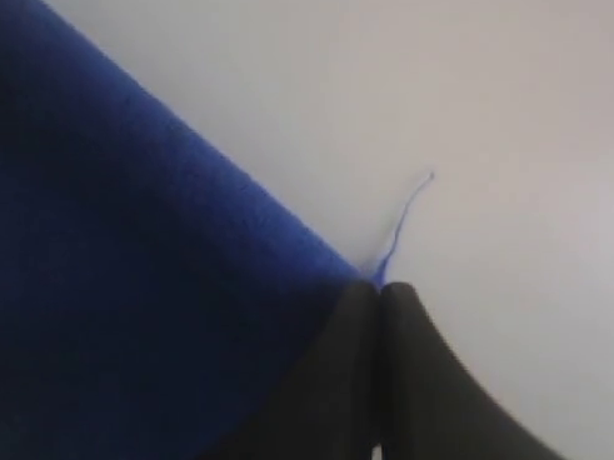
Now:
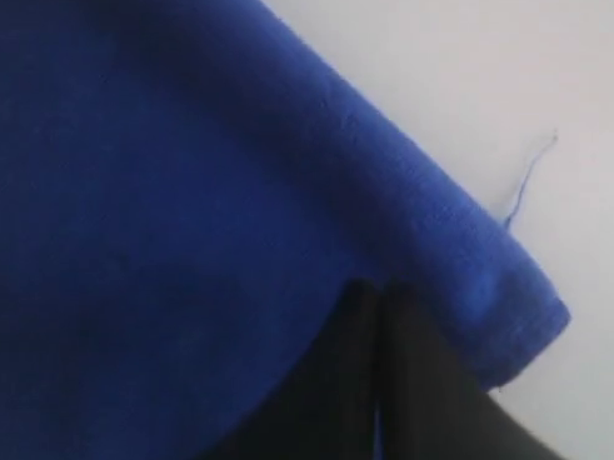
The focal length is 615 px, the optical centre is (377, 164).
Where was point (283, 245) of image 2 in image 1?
[131, 312]
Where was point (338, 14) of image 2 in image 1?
[199, 48]
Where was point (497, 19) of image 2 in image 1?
[375, 52]
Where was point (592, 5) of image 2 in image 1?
[472, 37]
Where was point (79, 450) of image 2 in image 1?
out of view
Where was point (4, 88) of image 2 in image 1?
out of view
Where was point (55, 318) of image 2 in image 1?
out of view
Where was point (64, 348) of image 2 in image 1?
out of view
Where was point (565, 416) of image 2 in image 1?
out of view
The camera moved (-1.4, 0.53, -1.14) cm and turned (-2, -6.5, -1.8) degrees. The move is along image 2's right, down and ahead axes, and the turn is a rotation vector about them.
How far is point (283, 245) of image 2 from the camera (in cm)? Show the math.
Match in image 1: (131, 312)
Lens distortion: small
Corrected for the turn = (131, 312) rotated by (2, 6.5, 1.8) degrees = (206, 278)
Disparity in x = 206 - 283 = -77 px
Pixels from centre = 206 - 377 = -171 px
Depth = (focal length × move right - pixels from centre × move ahead) / disparity = (615 × (-1.4) - (-171) × (-1.14)) / (-77) = (-861 - 194.94) / (-77) = -1055.94 / (-77) = 13.7 cm
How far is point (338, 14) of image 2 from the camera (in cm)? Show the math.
Match in image 1: (199, 48)
Lens distortion: small
Corrected for the turn = (199, 48) rotated by (2, 6.5, 1.8) degrees = (275, 24)
Disparity in x = 275 - 338 = -63 px
Pixels from centre = 275 - 377 = -102 px
Depth = (focal length × move right - pixels from centre × move ahead) / disparity = (615 × (-1.4) - (-102) × (-1.14)) / (-63) = (-861 - 116.28) / (-63) = -977.28 / (-63) = 15.5 cm
